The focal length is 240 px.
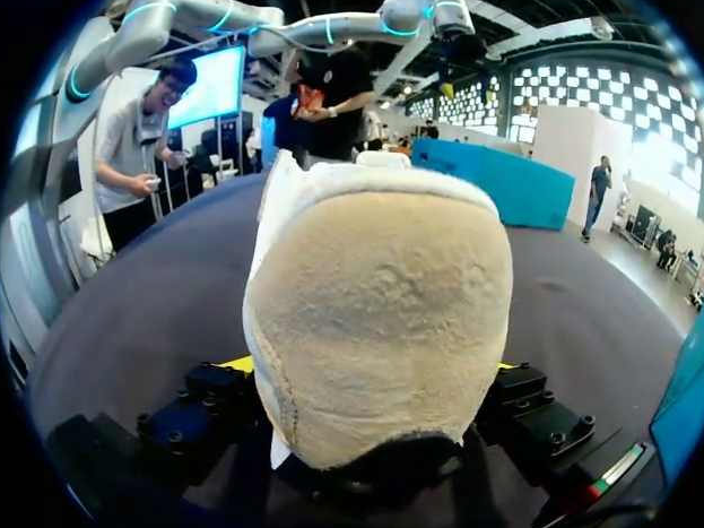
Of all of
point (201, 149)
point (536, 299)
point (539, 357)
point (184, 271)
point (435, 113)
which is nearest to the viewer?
point (539, 357)

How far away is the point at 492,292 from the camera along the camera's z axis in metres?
0.047

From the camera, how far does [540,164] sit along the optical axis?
32.0cm

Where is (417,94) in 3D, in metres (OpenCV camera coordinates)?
(1.789, -4.894, 5.380)

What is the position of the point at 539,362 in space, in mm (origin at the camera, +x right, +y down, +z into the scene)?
(139, 74, 125)

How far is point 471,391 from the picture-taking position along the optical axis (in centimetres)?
5.0

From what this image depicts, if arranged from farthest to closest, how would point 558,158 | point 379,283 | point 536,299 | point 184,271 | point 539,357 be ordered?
point 558,158 > point 184,271 > point 536,299 > point 539,357 > point 379,283

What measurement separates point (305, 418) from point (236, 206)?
1.572 feet

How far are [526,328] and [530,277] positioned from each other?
103mm

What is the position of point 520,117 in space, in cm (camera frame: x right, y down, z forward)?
(411.7, -373.2, 396.9)

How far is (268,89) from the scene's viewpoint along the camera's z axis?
4305 mm

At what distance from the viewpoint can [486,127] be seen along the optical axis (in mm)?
4454

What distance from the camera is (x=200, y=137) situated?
3028 mm

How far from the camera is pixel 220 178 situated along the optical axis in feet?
10.000

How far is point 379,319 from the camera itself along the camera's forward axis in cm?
4.7

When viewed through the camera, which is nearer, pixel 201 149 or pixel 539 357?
pixel 539 357

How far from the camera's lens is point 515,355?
5.31 inches

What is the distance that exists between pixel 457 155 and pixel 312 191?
0.452 metres

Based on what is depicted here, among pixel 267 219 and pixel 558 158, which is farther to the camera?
pixel 558 158

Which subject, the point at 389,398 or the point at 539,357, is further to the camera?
the point at 539,357

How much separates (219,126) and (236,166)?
2.564 m

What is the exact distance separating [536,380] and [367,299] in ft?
0.229
